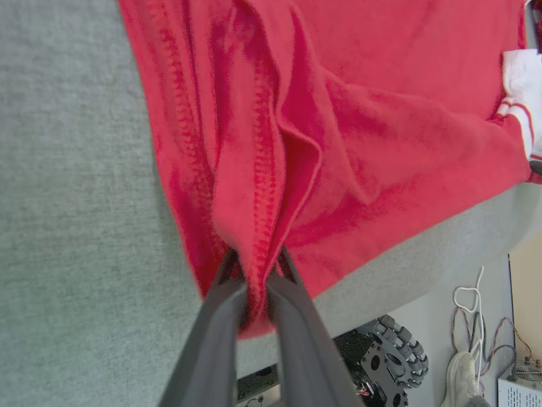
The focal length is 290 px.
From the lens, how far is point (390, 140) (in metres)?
0.154

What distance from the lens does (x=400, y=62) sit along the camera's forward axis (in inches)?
6.61

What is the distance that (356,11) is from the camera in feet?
0.484

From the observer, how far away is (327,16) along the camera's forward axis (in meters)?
0.138

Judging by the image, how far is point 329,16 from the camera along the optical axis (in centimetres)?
13.9
